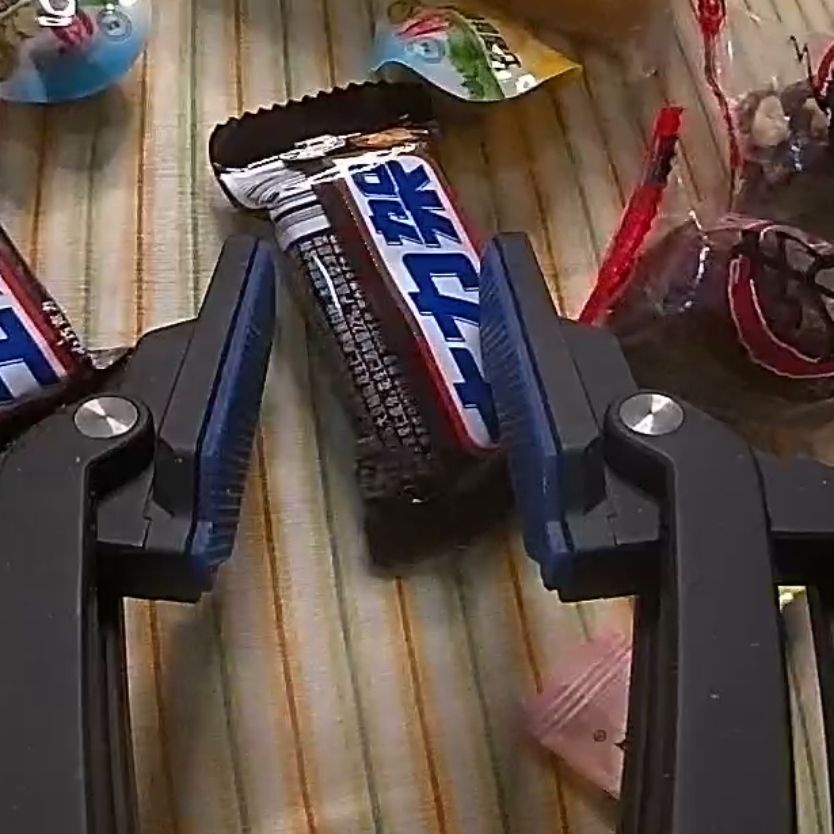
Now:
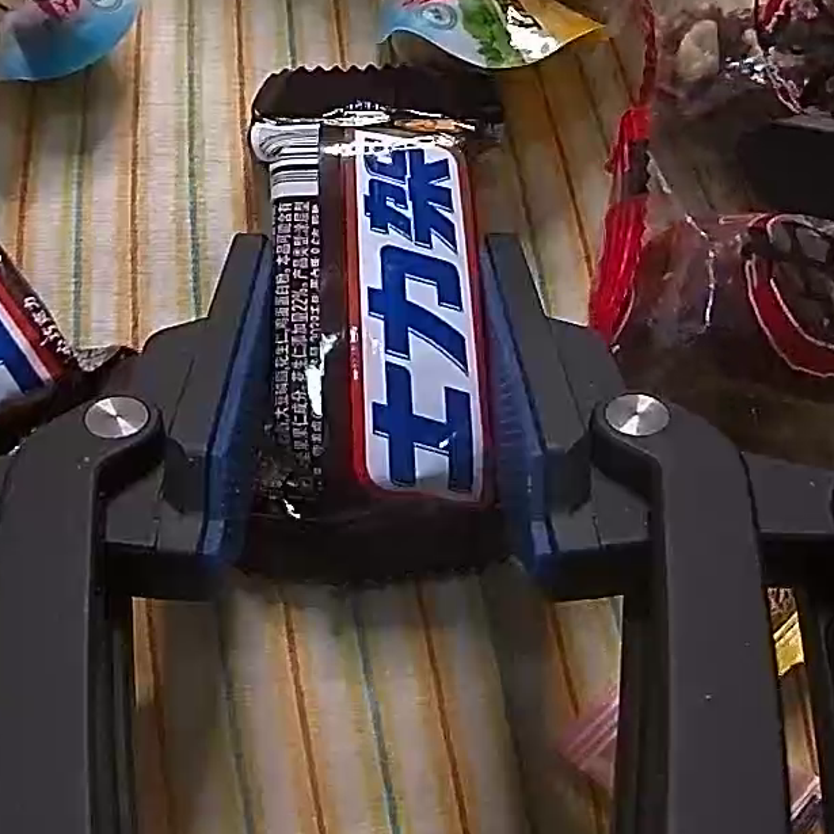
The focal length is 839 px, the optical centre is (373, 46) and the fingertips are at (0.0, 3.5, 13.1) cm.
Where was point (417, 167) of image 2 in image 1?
[400, 180]
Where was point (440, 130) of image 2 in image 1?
[396, 141]
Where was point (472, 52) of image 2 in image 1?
[457, 85]
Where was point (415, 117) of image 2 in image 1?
[369, 135]
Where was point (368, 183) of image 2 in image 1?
[368, 204]
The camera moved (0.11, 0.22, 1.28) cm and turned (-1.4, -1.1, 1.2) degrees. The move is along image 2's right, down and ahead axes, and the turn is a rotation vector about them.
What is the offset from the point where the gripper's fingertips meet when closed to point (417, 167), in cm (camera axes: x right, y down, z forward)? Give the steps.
Same point in image 1: (400, 180)
Lens distortion: small
Corrected for the turn = (400, 180) rotated by (1.4, 1.1, -1.2) degrees = (419, 158)
Parallax in y = 158 - 167 = -9 px, too small to triangulate
Depth ≈ 11.9 cm
Right of the camera = (x - centre x) * depth / focal length = (417 - 373) * 11.9 / 839 = 0.6 cm
Down from the camera = (y - centre y) * depth / focal length = (167 - 46) * 11.9 / 839 = 1.7 cm
Offset = (right, down, depth) - fingertips = (0.6, 1.7, 11.9) - (0.0, 3.5, 13.1) = (0.6, -1.8, -1.2) cm
Between the fingers? no
